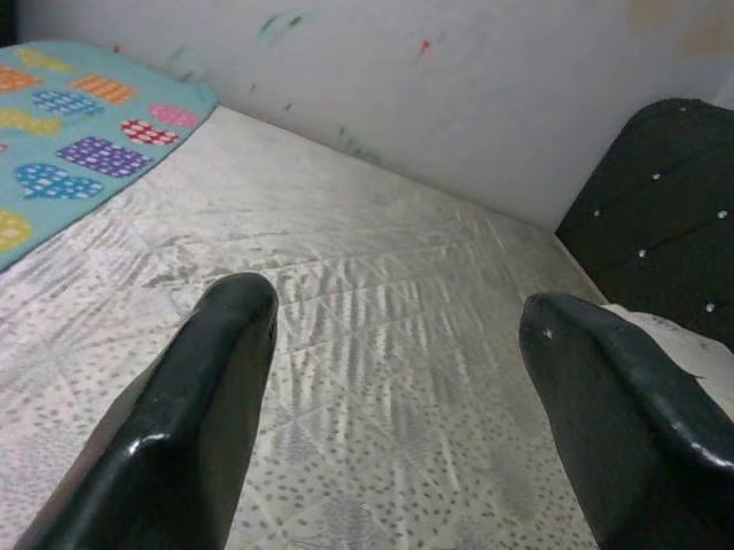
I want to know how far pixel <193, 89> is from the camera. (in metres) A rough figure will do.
1.29 metres.
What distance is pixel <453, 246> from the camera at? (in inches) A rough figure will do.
45 inches.
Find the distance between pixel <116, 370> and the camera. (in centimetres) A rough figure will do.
50 centimetres.
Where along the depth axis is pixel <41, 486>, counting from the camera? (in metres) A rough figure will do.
0.38 metres.
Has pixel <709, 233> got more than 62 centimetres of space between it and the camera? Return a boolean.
True
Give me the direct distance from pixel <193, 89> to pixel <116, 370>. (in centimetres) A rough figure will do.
103 centimetres.
